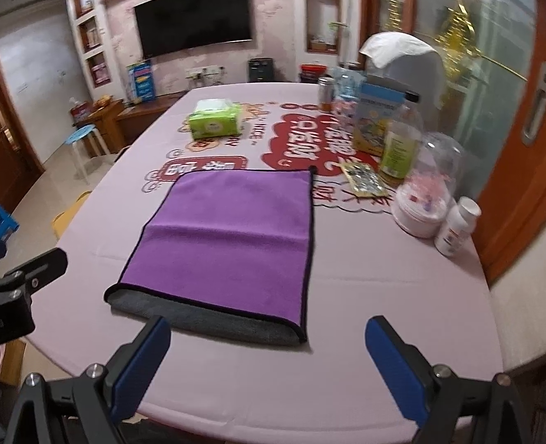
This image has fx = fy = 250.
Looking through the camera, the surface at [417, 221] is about 38 cm away.
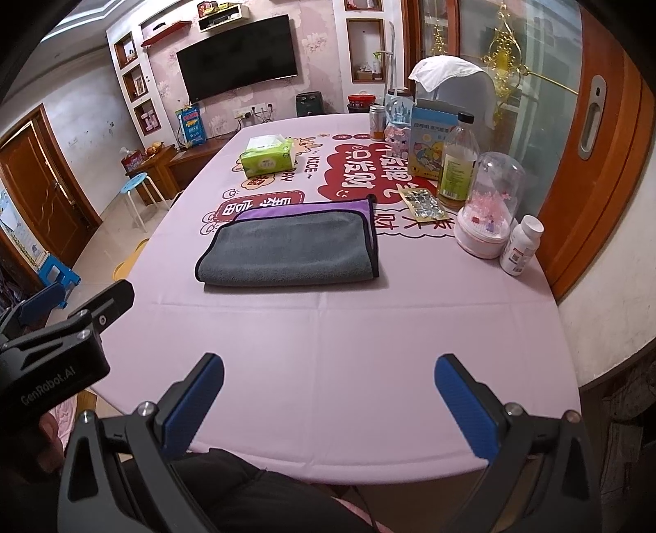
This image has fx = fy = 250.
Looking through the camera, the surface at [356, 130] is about 76 cm away.
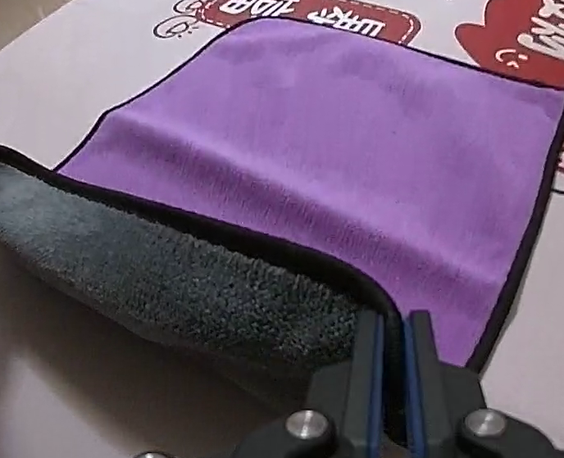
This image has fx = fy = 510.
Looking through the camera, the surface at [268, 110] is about 34 cm away.
